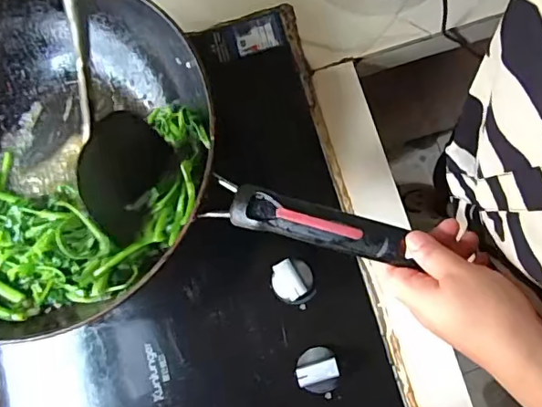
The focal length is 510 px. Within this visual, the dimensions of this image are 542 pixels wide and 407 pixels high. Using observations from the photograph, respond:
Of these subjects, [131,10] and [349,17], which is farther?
[349,17]

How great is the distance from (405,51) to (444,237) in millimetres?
308

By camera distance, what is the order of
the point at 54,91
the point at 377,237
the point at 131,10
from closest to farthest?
the point at 377,237 < the point at 131,10 < the point at 54,91

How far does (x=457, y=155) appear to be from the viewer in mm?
419

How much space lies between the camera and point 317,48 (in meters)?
0.597

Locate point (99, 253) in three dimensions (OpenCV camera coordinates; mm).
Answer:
(-144, 41, 469)

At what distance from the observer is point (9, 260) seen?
0.496 meters

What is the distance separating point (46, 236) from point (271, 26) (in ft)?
1.107

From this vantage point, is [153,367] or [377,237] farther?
[153,367]

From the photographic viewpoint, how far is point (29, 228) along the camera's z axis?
500 mm

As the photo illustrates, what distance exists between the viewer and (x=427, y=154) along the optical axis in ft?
4.236

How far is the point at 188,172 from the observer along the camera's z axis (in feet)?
1.541

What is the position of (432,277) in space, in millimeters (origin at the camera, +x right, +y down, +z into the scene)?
(118, 53, 355)

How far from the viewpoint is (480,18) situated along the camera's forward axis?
575 mm

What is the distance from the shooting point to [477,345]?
0.313 metres

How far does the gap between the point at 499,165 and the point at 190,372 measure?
1.292 feet

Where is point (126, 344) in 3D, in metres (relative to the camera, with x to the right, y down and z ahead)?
(-0.148, 0.148, 0.576)

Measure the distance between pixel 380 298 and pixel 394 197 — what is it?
0.360 ft

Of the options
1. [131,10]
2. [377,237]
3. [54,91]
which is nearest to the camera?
[377,237]

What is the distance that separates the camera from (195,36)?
61.7 centimetres

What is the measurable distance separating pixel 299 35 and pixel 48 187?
0.321 m

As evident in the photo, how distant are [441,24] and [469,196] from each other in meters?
0.246
